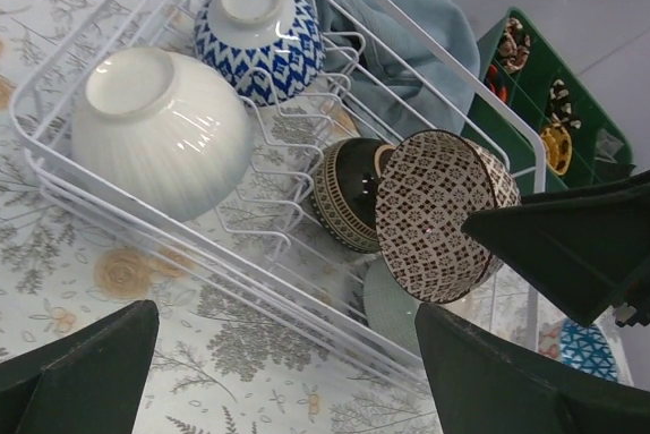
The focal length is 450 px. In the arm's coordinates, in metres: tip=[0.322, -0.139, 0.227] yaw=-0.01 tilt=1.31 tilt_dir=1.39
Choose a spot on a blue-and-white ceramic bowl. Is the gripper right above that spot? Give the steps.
Blue-and-white ceramic bowl: pixel (251, 25)
Spot straight below the gripper: (133, 377)
Gap right in the image ≈ 0.026 m
Gap up in the image ≈ 0.245 m
Image right, in the arm's axes = (cos(yaw), sin(yaw)) = (cos(-0.01), sin(-0.01)) = (1.000, -0.010)
Image up, in the arm's axes = (-sin(yaw), cos(yaw)) = (0.010, 1.000)
Move = gap right × image right + gap up × image up = 0.026 × (1.000, -0.010) + 0.245 × (0.010, 1.000) = (0.028, 0.245) m
Goal = tip + move = (0.322, -0.139) + (0.028, 0.245) = (0.350, 0.106) m
Length of the move = √(0.028² + 0.245²) = 0.247 m
Lined up (within 0.02 m)? 0.247 ≥ 0.02, so no
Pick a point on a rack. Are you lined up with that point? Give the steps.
Rack: pixel (259, 248)
Spot straight below the gripper: (133, 377)
Gap right in the image ≈ 0.092 m
Gap up in the image ≈ 0.118 m
Image right, in the arm's axes = (cos(yaw), sin(yaw)) = (cos(-0.01), sin(-0.01)) = (1.000, -0.010)
Image up, in the arm's axes = (-sin(yaw), cos(yaw)) = (0.010, 1.000)
Move = gap right × image right + gap up × image up = 0.092 × (1.000, -0.010) + 0.118 × (0.010, 1.000) = (0.093, 0.117) m
Goal = tip + move = (0.322, -0.139) + (0.093, 0.117) = (0.415, -0.022) m
Length of the move = √(0.093² + 0.117²) = 0.149 m
Lined up (within 0.02 m)? 0.149 ≥ 0.02, so no
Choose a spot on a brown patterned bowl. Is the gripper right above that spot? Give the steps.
Brown patterned bowl: pixel (441, 178)
Spot straight below the gripper: (133, 377)
Gap right in the image ≈ 0.148 m
Gap up in the image ≈ 0.125 m
Image right, in the arm's axes = (cos(yaw), sin(yaw)) = (cos(-0.01), sin(-0.01)) = (1.000, -0.010)
Image up, in the arm's axes = (-sin(yaw), cos(yaw)) = (0.010, 1.000)
Move = gap right × image right + gap up × image up = 0.148 × (1.000, -0.010) + 0.125 × (0.010, 1.000) = (0.149, 0.124) m
Goal = tip + move = (0.322, -0.139) + (0.149, 0.124) = (0.471, -0.015) m
Length of the move = √(0.149² + 0.124²) = 0.194 m
Lined up (within 0.02 m)? 0.194 ≥ 0.02, so no
